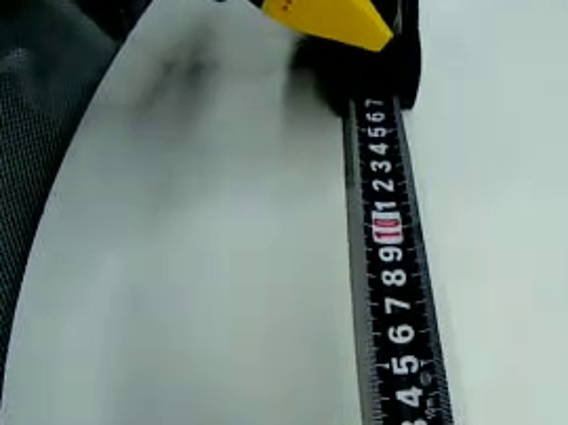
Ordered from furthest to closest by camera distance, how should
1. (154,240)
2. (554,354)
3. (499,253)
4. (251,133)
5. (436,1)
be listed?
(436,1) > (251,133) > (154,240) > (499,253) > (554,354)

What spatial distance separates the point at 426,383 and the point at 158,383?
0.099 meters

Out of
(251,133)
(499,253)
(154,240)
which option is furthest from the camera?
(251,133)

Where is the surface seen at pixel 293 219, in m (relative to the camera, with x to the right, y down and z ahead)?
(0.004, 0.003, 0.181)

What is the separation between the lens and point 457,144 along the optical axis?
0.182 m

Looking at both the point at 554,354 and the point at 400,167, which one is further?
the point at 400,167

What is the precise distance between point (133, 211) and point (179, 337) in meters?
0.075

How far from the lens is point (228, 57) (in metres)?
0.271

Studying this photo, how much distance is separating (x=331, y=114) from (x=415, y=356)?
130mm

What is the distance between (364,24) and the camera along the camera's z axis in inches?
6.18

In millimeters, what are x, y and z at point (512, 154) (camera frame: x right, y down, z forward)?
(95, -28, 172)

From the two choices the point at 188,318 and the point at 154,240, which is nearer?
the point at 188,318

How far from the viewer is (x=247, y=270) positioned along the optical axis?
0.172 meters

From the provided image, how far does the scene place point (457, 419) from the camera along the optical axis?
4.66 inches

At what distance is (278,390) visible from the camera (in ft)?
0.463

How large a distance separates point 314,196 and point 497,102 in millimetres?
99

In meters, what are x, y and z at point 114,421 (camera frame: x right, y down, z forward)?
(-0.071, 0.075, 0.152)

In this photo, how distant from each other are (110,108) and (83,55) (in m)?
0.083

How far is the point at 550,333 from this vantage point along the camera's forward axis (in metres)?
0.125

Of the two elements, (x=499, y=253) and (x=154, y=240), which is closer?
(x=499, y=253)

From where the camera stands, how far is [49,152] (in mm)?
280

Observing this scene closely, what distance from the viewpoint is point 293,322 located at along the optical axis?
0.154 metres

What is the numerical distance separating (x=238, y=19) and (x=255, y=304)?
222 millimetres
